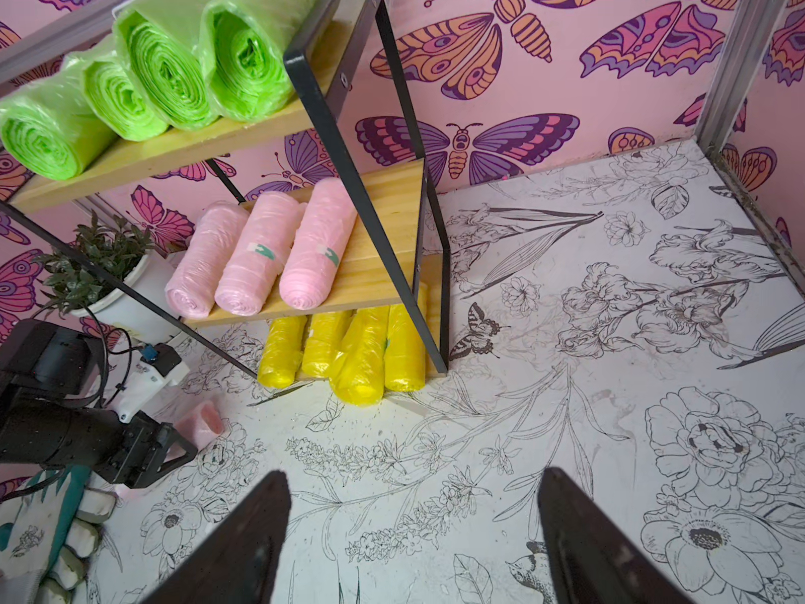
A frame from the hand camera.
Say the robot moves its gripper 600 millimetres forward in the direction it's pointing. Would the fingertips end up past where they'd be level with the yellow roll near x=282, y=351? Reply YES or NO.
Answer:
YES
Give the sideways direction in the photo in which the yellow roll near x=282, y=351 must be moved to align with the gripper.
Answer:
Right
Of the green roll near x=248, y=30 and the stray pink roll near x=191, y=286, which one is closer to the gripper's fingertips?
Answer:
The green roll
As seen in the frame, should the green roll near x=248, y=30 be carried up or down to reach the yellow roll near x=282, y=351?
Answer:
Down
